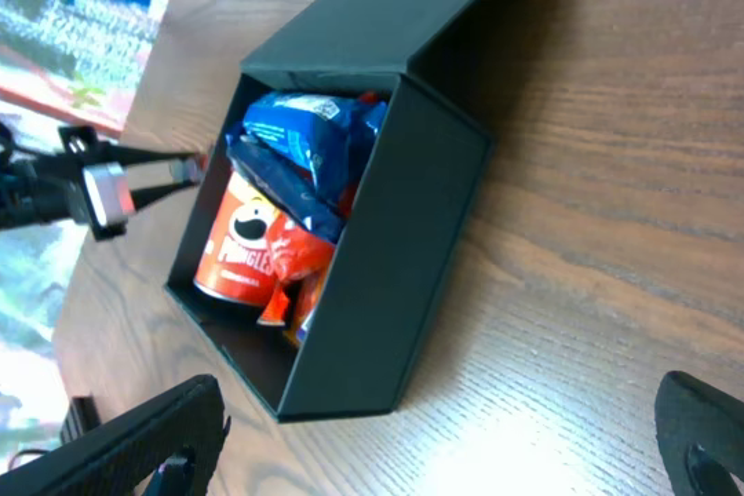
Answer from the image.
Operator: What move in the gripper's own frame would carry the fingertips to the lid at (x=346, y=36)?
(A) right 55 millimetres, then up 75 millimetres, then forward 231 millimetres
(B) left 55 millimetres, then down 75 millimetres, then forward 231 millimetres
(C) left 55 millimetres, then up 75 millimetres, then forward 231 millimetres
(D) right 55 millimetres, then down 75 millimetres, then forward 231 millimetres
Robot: (C) left 55 millimetres, then up 75 millimetres, then forward 231 millimetres
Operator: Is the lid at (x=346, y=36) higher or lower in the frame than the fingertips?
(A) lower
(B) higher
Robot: (B) higher
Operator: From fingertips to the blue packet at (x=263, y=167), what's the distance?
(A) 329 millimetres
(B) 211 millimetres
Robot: (B) 211 millimetres
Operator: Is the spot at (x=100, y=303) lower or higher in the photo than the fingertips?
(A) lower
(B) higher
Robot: (B) higher
